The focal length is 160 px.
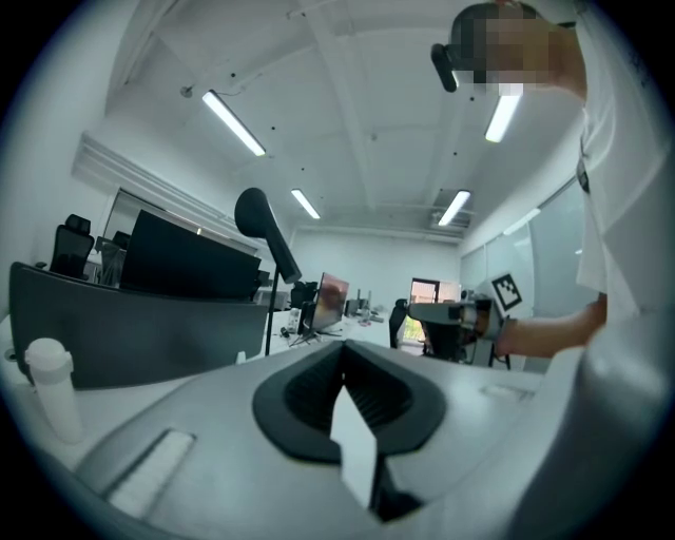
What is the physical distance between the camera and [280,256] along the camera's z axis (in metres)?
0.37

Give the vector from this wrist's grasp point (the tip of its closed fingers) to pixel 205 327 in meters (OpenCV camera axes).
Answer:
(-0.437, 0.143, 0.292)

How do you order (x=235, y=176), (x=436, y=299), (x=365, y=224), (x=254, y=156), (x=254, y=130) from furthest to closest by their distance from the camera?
(x=365, y=224), (x=436, y=299), (x=235, y=176), (x=254, y=156), (x=254, y=130)

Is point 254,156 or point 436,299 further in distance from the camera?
point 436,299

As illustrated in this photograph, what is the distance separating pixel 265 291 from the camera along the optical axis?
3.96 metres

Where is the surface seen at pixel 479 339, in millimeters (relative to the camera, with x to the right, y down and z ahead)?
(213, 111, 183)

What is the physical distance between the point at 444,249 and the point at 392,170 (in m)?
2.63

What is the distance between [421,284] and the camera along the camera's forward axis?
4.18 meters

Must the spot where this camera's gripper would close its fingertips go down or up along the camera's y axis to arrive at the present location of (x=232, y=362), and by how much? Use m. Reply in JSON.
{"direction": "down", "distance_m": 0.326}

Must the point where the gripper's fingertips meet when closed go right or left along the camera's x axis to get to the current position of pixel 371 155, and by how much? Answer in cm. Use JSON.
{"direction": "right", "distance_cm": 60.6}

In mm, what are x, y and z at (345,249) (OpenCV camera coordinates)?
(181, -502, 4679)

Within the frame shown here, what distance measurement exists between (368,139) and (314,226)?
10.044 ft

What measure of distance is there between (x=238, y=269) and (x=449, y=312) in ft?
2.77

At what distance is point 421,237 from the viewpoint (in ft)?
12.96

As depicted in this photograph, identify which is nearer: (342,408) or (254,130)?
(342,408)

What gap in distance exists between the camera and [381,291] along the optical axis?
419.9 centimetres

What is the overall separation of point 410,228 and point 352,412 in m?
4.46

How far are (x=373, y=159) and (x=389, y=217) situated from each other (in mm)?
2094

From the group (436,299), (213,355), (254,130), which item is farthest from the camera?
(436,299)

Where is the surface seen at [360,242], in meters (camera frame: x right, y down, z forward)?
(0.615, -0.717, 4.626)

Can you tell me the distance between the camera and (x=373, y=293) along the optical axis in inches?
166.45

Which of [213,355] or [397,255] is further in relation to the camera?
[397,255]

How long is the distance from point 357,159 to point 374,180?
91.2 cm

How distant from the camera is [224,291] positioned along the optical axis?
662 mm

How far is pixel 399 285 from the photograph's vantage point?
4129mm

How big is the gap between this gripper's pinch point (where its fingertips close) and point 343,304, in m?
1.42

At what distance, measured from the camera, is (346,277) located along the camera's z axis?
4.49m
